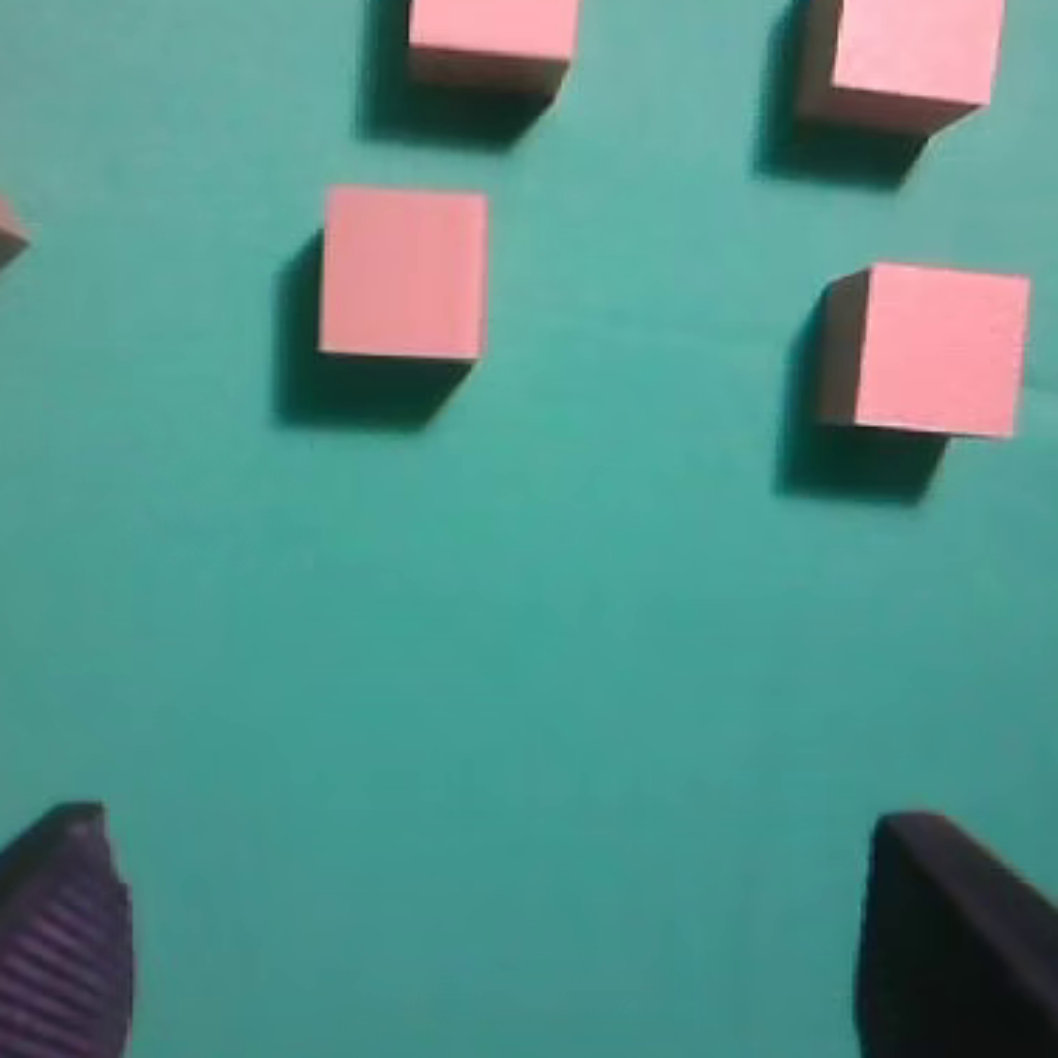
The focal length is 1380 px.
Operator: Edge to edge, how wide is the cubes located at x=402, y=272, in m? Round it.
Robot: Approximately 0.03 m.
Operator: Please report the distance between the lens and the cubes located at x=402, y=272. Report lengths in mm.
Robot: Maybe 252 mm.
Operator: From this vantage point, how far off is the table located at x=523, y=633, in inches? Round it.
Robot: Close to 11 in.
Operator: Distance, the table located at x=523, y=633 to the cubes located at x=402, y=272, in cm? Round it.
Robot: It comes to 8 cm.
